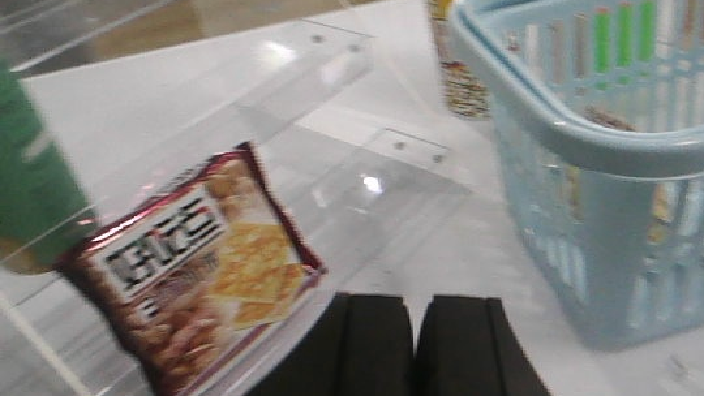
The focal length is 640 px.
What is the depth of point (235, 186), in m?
0.42
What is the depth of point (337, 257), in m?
0.53
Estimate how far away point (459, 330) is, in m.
0.10
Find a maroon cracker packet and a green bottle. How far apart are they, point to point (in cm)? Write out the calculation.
Maroon cracker packet: pixel (192, 276), depth ≈ 40.2 cm
Green bottle: pixel (47, 215), depth ≈ 37.6 cm
Difference in the image plane ≈ 8.4 cm
Depth difference = 40.2 - 37.6 = 2.6 cm
Straight-line distance = √(difference in the image plane² + depth difference²) = √(8.4² + 2.6²) = 8.8 cm
